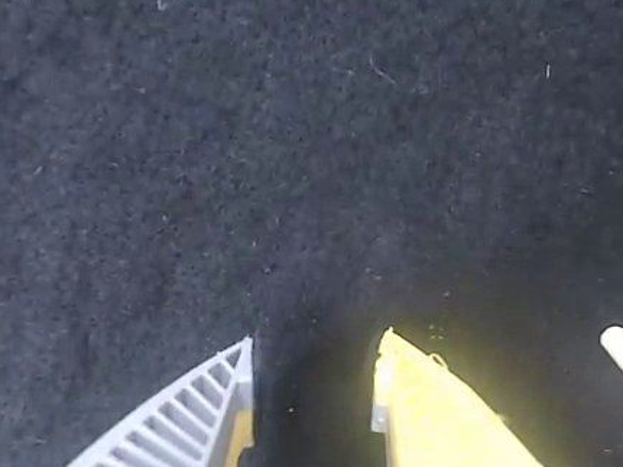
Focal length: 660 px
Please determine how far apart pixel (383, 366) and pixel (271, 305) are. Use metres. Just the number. 0.030
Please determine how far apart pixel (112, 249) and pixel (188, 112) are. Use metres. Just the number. 0.032
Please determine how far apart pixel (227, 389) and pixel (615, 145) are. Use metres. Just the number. 0.096
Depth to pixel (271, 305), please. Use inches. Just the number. 5.4
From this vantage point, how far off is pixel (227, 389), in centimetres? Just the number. 11.0
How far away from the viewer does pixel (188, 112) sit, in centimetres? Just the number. 13.8
